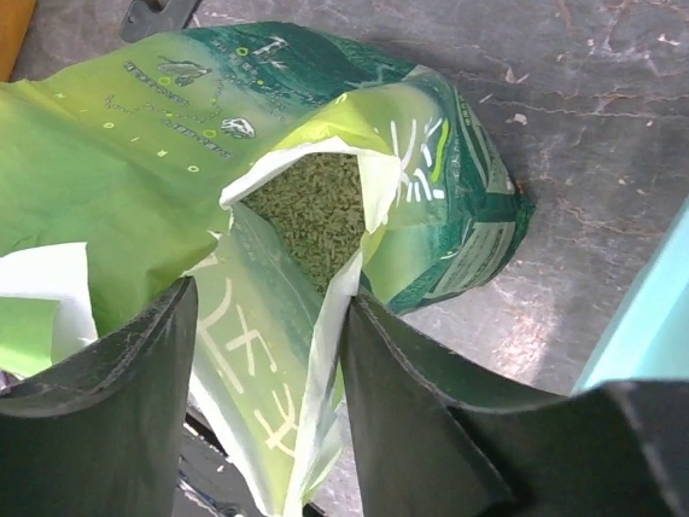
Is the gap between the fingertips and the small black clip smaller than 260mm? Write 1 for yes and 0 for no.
0
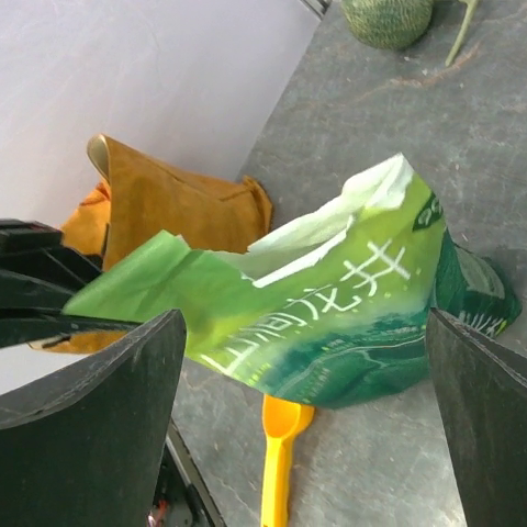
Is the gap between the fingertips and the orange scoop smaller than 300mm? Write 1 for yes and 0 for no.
0
